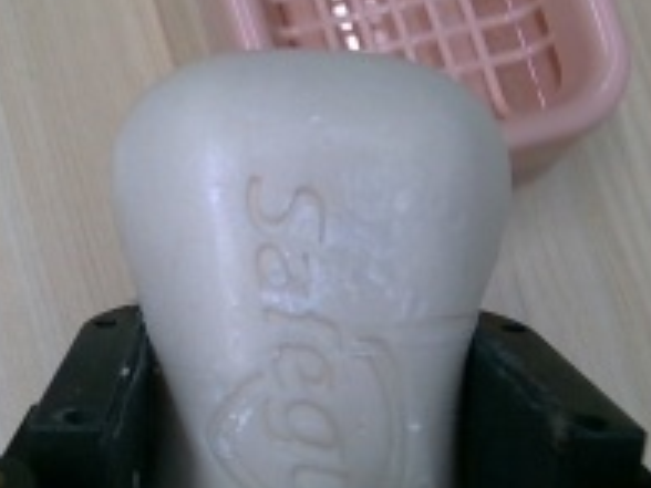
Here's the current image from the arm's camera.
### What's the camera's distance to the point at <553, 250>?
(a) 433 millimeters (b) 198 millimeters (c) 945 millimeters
(b) 198 millimeters

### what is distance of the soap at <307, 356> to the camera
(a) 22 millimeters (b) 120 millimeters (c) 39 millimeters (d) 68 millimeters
(d) 68 millimeters

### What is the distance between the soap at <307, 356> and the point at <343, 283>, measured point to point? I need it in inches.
0.3 inches

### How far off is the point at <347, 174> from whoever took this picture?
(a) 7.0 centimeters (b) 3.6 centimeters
(a) 7.0 centimeters

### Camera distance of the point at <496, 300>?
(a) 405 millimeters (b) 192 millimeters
(b) 192 millimeters

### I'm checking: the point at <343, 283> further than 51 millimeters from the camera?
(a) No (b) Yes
(b) Yes

